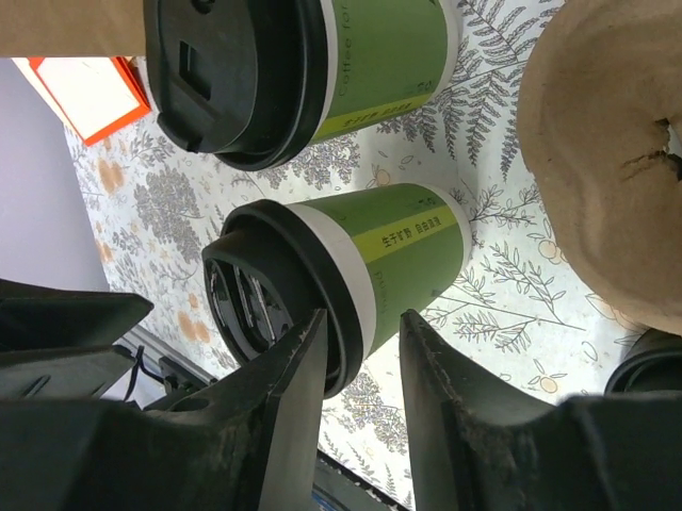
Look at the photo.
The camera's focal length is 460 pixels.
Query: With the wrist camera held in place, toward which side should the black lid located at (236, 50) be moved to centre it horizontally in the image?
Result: right
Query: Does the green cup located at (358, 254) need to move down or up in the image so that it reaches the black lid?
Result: up
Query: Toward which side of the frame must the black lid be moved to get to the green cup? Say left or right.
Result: right
